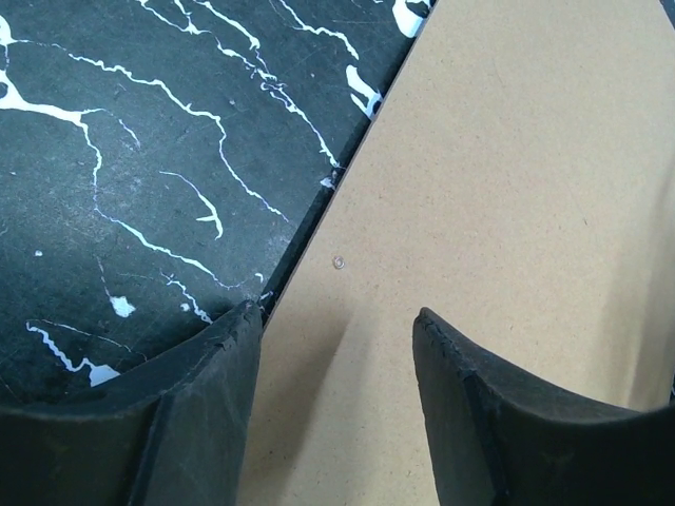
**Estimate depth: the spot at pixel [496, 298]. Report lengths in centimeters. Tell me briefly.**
Depth: 21.9 cm.

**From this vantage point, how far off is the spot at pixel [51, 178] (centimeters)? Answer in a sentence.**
Its depth is about 12.7 cm.

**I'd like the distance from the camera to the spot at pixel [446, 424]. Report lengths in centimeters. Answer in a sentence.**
The camera is 10.0 cm from the spot at pixel [446, 424].

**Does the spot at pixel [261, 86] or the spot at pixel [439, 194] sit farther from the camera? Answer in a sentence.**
The farther one is the spot at pixel [439, 194].

